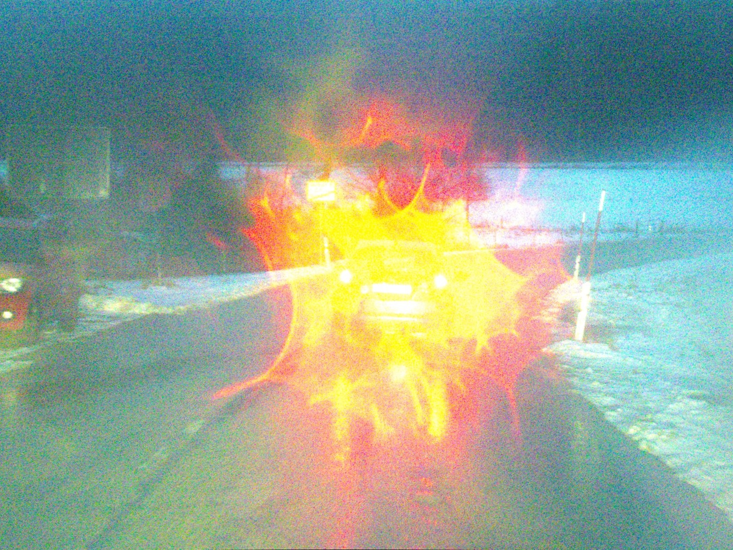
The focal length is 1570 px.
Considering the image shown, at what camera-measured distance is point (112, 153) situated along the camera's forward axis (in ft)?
90.6

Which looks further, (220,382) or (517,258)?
(517,258)

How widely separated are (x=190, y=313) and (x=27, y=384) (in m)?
7.77

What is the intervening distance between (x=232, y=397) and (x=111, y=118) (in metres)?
13.8

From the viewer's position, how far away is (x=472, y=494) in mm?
9722

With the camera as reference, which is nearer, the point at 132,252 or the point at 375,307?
the point at 375,307

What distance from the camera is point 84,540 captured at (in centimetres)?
780

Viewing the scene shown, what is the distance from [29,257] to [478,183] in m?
55.9

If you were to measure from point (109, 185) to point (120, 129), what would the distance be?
1007 mm

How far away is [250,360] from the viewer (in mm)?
18676

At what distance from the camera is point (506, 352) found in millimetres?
23950

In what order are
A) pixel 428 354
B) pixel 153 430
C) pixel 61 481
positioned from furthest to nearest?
1. pixel 428 354
2. pixel 153 430
3. pixel 61 481

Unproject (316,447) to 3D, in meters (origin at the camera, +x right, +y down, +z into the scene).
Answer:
(-0.37, 1.26, 11.57)

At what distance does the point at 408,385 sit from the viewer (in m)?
20.6

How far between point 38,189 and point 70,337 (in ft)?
23.0

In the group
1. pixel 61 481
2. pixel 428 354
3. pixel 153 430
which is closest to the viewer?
pixel 61 481

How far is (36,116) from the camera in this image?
27429 millimetres

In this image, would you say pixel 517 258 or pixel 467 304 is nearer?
pixel 467 304

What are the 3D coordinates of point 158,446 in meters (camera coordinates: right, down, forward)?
(-1.47, 1.21, 11.10)

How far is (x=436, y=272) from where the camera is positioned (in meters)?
20.7

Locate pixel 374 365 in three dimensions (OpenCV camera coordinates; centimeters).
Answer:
(11, 119, 2070)

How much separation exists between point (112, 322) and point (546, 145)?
7.35 meters

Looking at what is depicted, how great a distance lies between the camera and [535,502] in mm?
9149
